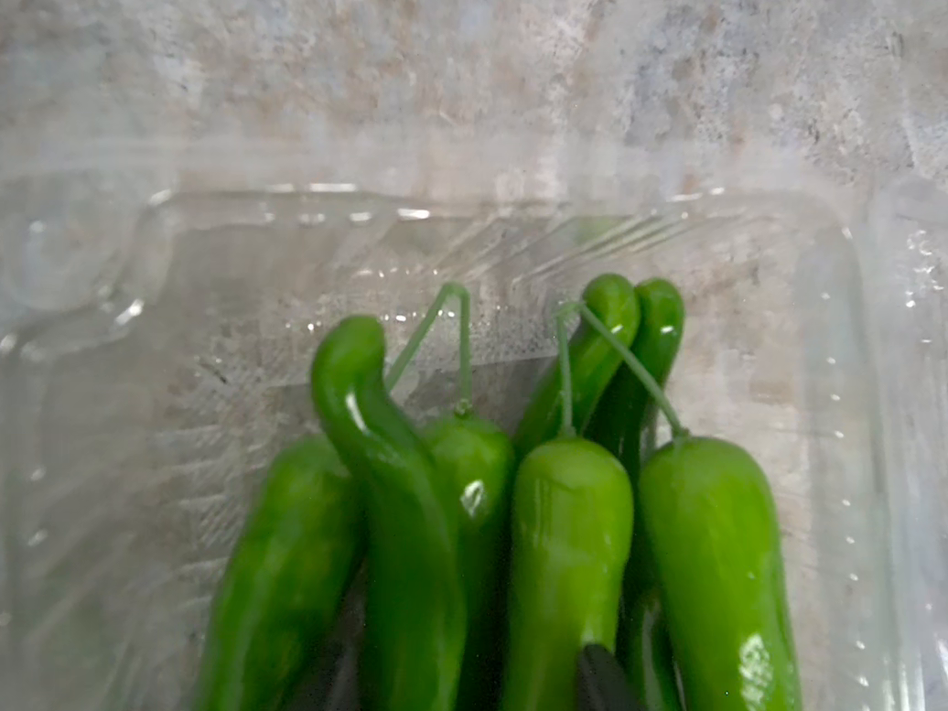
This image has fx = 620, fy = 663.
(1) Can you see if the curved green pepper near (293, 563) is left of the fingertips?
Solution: yep
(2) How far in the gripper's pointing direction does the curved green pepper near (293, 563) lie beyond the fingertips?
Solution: 0.006 meters
